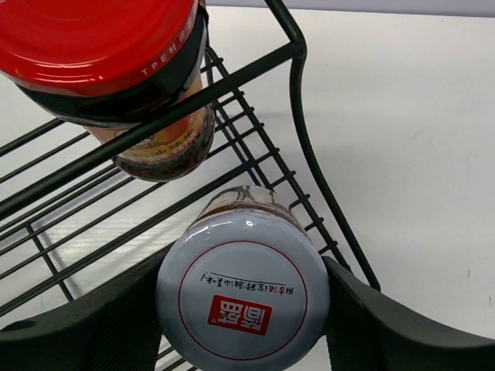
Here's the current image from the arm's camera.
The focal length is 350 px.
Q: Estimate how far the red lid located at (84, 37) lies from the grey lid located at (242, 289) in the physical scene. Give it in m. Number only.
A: 0.082
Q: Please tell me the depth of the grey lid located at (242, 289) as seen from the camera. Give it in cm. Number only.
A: 11.3
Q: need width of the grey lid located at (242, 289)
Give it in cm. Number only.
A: 5.9
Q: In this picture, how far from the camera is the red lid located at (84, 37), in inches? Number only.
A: 3.4
